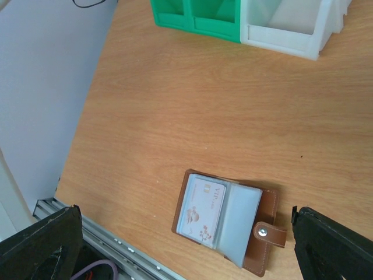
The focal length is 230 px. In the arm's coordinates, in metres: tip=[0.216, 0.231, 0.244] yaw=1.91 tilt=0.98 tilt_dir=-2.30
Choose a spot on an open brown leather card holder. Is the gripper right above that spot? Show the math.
Open brown leather card holder: at (240, 224)
Where the gripper would land: (300, 223)
Offset right in the picture ≈ -0.066 m
Offset up in the picture ≈ -0.001 m
Picture right, in the arm's axes = (cos(yaw), sin(yaw)) = (cos(1.91), sin(1.91)) = (-0.333, 0.943)
Picture up, in the arm's axes = (-sin(yaw), cos(yaw)) = (-0.943, -0.333)
Move = offset right * picture right + offset up * picture up = -0.066 * (-0.333, 0.943) + (-0.001) * (-0.943, -0.333) = (0.023, -0.062) m
Target = tip + move = (0.216, 0.231) + (0.023, -0.062) = (0.239, 0.169) m
Distance to move = sqrt(0.023^2 + (-0.062)^2) = 0.066 m
Lined up (within 0.02 m)? 0.066 >= 0.02, so no
